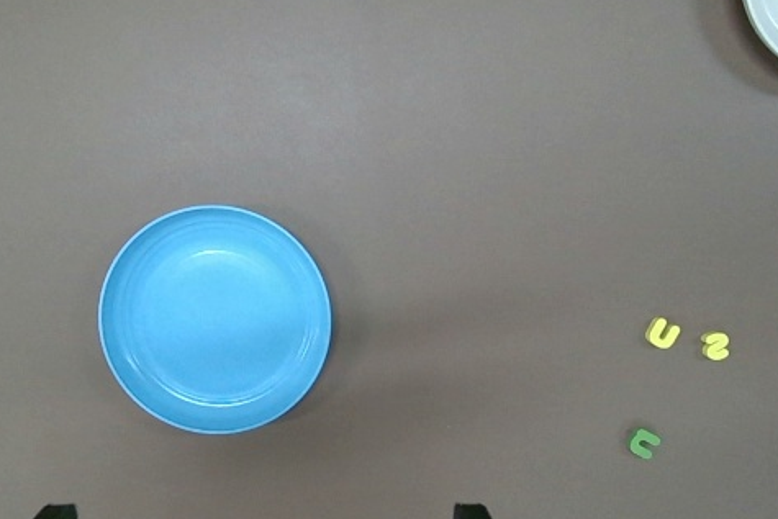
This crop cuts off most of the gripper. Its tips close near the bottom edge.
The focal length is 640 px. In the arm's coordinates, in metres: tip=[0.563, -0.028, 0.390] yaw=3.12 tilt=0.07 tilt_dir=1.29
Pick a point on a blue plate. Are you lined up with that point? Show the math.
Blue plate: at (213, 298)
Going straight down, the gripper lands at: (304, 281)
Error right in the picture ≈ -0.079 m
Error up in the picture ≈ -0.016 m
Picture right, in the arm's axes = (cos(yaw), sin(yaw)) = (cos(3.12), sin(3.12)) = (-1.000, 0.022)
Picture up, in the arm's axes = (-sin(yaw), cos(yaw)) = (-0.022, -1.000)
Move = error right · picture right + error up · picture up = -0.079 · (-1.000, 0.022) + (-0.016) · (-0.022, -1.000) = (0.079, 0.014) m
Goal = tip + move = (0.563, -0.028) + (0.079, 0.014) = (0.642, -0.014) m
Length of the move = √(0.079² + 0.014²) = 0.080 m
Lined up (within 0.02 m)? 0.080 ≥ 0.02, so no
